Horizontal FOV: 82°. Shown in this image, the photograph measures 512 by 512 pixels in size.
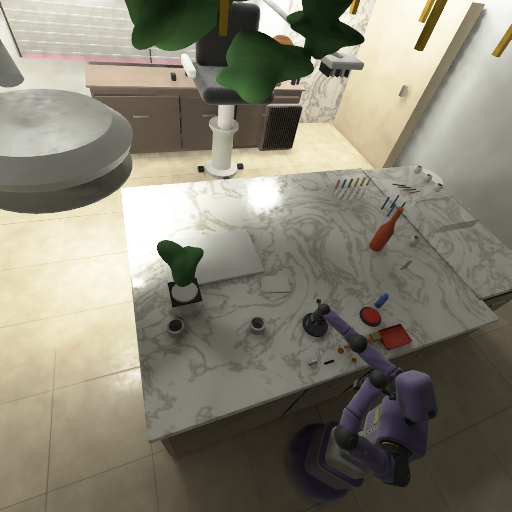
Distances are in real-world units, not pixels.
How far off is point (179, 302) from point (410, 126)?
4.161m

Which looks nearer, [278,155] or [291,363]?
[291,363]

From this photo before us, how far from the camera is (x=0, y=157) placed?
3.567 ft

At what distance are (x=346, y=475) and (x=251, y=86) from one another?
100.42 inches

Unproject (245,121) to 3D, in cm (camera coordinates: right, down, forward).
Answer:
(-14.8, -189.5, 413.2)

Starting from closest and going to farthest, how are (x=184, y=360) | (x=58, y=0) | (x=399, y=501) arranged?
(x=184, y=360), (x=399, y=501), (x=58, y=0)

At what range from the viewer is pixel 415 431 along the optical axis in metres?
1.085

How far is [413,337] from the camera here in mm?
1783

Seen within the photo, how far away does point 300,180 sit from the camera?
2.674 metres

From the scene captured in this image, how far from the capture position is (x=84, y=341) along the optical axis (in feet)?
7.641

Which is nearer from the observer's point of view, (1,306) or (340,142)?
(1,306)

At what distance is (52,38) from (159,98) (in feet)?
4.633

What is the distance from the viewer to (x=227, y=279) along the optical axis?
72.31 inches

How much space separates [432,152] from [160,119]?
365.3cm

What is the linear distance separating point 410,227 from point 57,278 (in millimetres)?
3129

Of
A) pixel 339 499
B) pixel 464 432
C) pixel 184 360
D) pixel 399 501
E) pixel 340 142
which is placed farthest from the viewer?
pixel 340 142

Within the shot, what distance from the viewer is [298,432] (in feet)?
6.700

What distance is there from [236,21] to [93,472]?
12.998 ft

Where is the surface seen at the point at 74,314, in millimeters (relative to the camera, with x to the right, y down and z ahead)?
(-1521, 490, 2457)

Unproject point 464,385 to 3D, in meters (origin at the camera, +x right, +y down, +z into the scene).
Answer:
(1.823, 1.132, 2.564)

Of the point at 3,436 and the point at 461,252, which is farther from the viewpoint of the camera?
the point at 461,252

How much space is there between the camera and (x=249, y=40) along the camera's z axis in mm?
2042

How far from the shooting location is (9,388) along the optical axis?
2.051m
